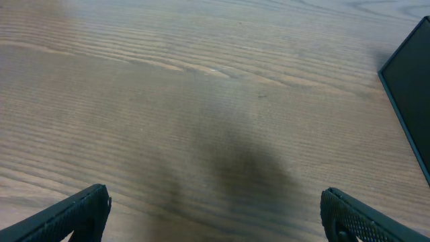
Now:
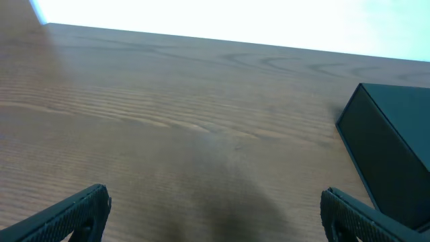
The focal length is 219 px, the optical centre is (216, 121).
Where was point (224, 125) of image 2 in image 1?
[246, 70]
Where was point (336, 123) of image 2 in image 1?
[379, 71]
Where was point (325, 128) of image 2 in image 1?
[365, 77]
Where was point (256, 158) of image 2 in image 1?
[282, 107]
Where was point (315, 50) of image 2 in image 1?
out of view
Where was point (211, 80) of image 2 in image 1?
[231, 18]
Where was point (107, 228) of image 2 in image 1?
[118, 176]
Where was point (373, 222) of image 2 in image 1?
on the gripper
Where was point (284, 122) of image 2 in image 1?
[316, 68]
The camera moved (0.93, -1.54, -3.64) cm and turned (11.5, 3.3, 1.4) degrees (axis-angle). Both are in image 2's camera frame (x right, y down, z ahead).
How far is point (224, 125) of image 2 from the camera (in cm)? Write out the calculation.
In image 1: (246, 70)
Lens distortion: small
With the camera's turn undone = (246, 70) rotated by (-11.5, -3.3, -1.4) degrees = (232, 114)
Shift in y = 114 − 125 = -11 px
Pixels from centre = 114 − 121 = -7 px
Depth = (focal length × move down − pixels from centre × move ahead) ÷ shift = (219 × (-1.54) − (-7) × (-3.64)) ÷ (-11) = (-337.26 − 25.48) ÷ (-11) = -362.74 ÷ (-11) = 33.0 cm
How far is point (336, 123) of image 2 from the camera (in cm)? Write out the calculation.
In image 1: (379, 71)
Lens distortion: small
With the camera's turn undone = (379, 71) rotated by (-11.5, -3.3, -1.4) degrees = (356, 113)
Shift in x = 356 − 336 = 20 px
Pixels from centre = 356 − 216 = 140 px
Depth = (focal length × move right − pixels from centre × move ahead) ÷ shift = (219 × 0.93 − 140 × (-3.64)) ÷ 20 = (203.67 − (-509.6)) ÷ 20 = 713.27 ÷ 20 = 35.7 cm
